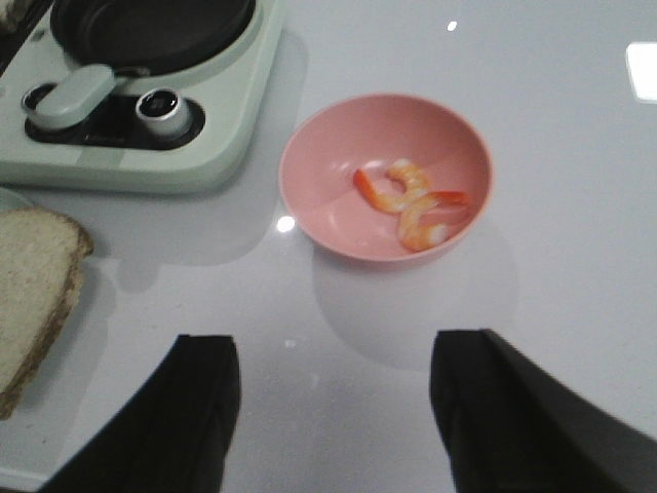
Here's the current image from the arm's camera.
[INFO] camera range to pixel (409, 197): 0.342 m
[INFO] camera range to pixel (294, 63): 0.449 m
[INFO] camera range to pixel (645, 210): 0.339 m
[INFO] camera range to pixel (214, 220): 0.371 m
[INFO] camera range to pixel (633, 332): 0.297 m
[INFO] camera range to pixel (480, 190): 0.300 m
